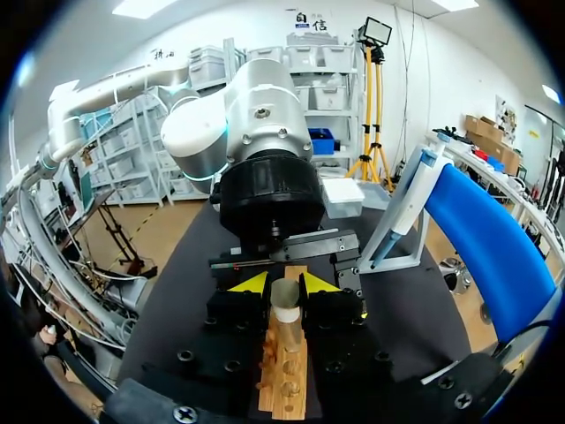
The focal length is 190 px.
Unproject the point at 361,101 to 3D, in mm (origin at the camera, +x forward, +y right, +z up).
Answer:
(1401, 684, 960)

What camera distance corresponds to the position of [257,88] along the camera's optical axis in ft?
0.605

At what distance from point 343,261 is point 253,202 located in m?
0.096

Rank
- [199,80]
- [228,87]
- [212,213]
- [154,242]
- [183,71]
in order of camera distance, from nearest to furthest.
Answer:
1. [228,87]
2. [183,71]
3. [212,213]
4. [199,80]
5. [154,242]

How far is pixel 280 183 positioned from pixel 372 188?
0.579 meters

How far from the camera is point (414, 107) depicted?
5.818 feet

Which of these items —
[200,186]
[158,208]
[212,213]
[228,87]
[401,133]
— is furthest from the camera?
[158,208]

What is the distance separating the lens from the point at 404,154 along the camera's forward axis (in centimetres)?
212.8

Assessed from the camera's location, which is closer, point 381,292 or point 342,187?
point 381,292

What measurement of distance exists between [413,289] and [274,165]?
38.8 centimetres

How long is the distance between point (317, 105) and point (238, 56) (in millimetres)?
1065

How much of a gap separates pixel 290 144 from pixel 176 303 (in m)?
0.393

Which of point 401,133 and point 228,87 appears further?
point 401,133

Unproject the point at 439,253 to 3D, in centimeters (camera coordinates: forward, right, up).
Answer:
(117.8, 133.3, -41.3)

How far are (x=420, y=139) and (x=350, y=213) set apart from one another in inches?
97.12

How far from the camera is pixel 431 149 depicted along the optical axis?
161 millimetres

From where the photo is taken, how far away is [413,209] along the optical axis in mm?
198

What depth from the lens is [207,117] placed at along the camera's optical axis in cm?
20.9

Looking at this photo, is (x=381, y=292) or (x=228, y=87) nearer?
(x=228, y=87)

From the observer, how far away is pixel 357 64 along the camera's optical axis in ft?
4.061

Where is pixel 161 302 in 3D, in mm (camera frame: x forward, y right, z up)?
(310, -281, -217)

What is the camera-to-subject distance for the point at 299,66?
1.337m

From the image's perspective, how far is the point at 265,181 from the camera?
95 millimetres
